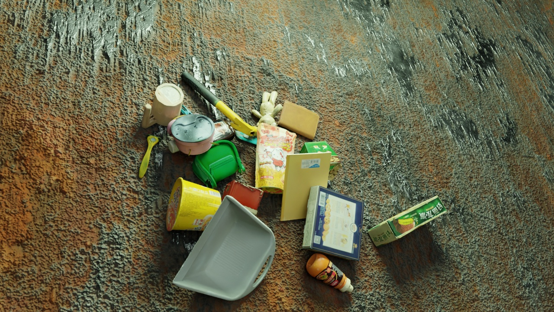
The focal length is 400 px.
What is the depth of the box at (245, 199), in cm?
105.5
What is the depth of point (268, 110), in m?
1.265
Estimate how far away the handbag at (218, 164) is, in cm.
113.7
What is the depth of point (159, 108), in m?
1.092
